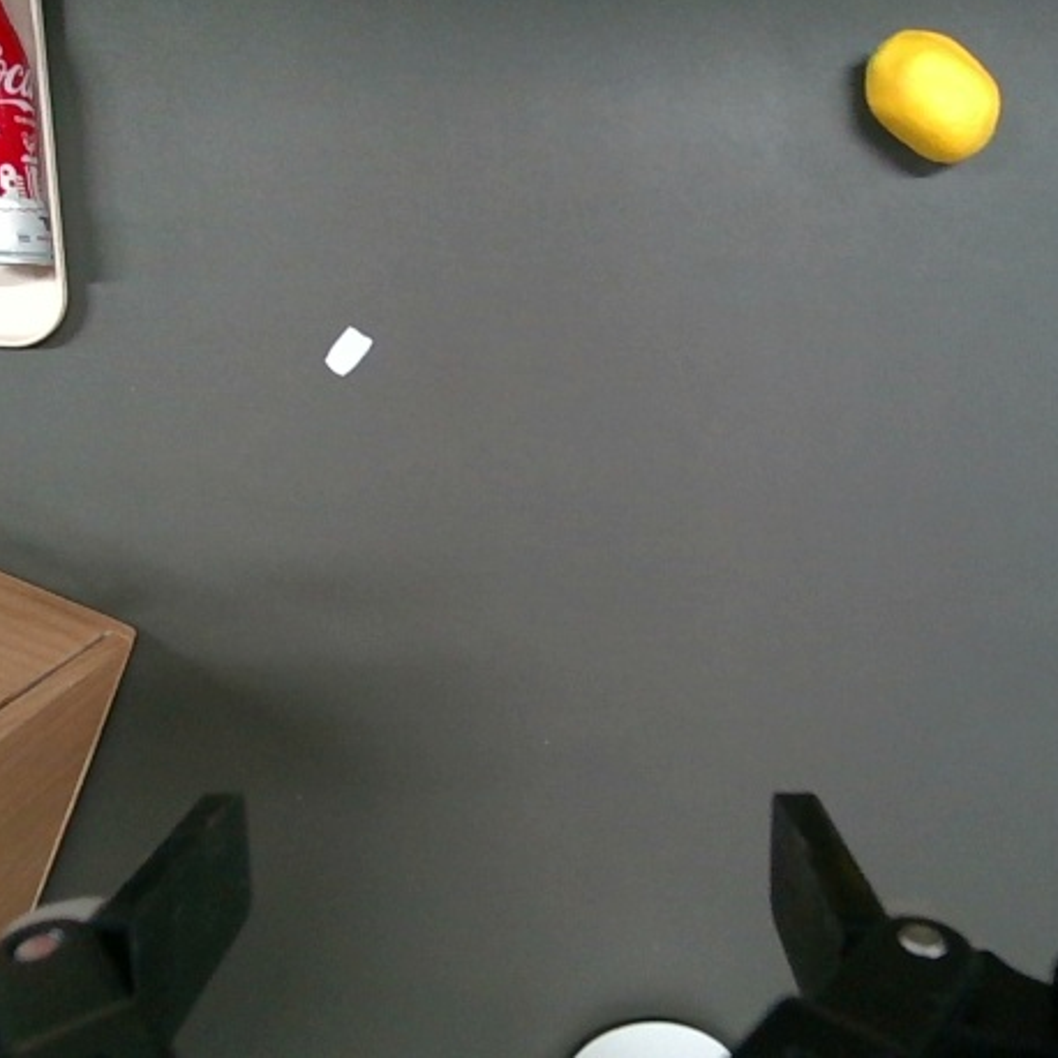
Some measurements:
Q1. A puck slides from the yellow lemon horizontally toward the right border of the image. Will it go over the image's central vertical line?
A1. no

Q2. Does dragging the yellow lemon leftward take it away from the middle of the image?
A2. no

